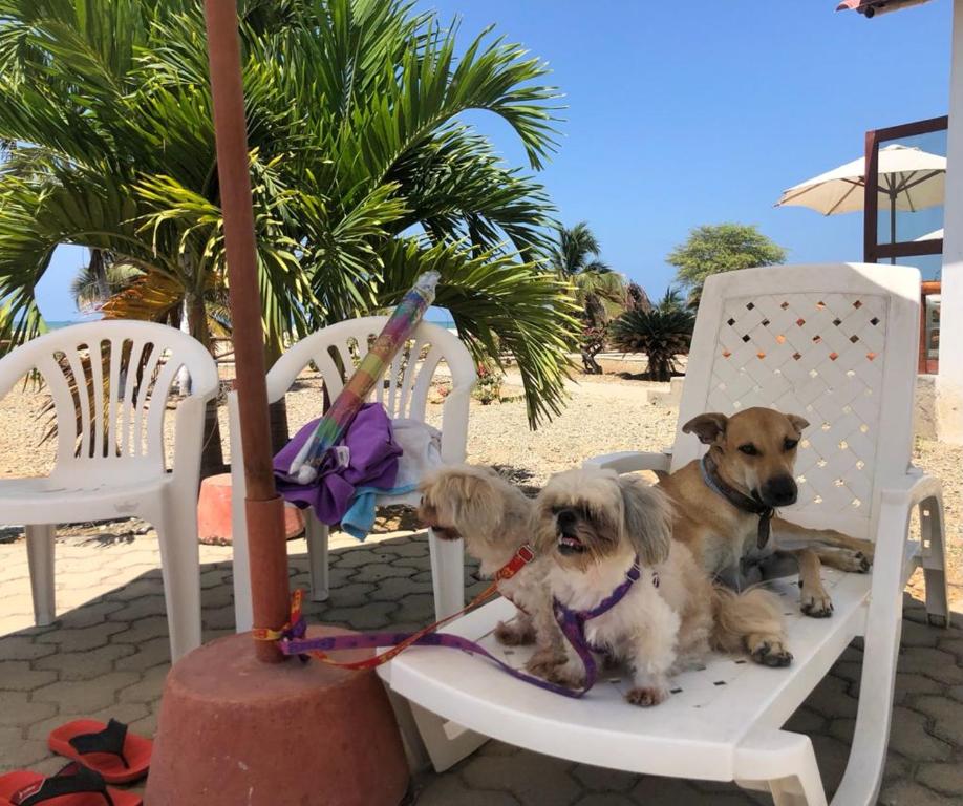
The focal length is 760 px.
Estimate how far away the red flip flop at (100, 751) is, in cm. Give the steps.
Endpoints: (55, 728), (146, 776)
Actual size ≈ 35.8 cm
Apparent size = sqrt((146 - 55)^2 + (776 - 728)^2) = 103 px
Distance from the camera = focal length * actual size / apparent size = 760 * 35.8 / 103 = 264.2 cm
